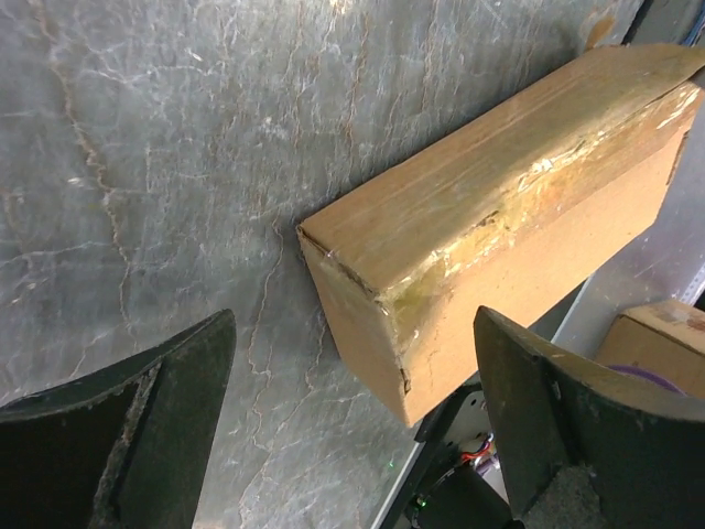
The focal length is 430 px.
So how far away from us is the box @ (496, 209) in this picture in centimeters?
14.4 centimeters
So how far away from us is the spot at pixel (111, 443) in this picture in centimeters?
7.5 centimeters
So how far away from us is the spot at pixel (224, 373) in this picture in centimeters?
13.7 centimeters
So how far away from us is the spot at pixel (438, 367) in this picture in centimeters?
17.1 centimeters
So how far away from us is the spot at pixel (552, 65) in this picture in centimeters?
20.8 centimeters
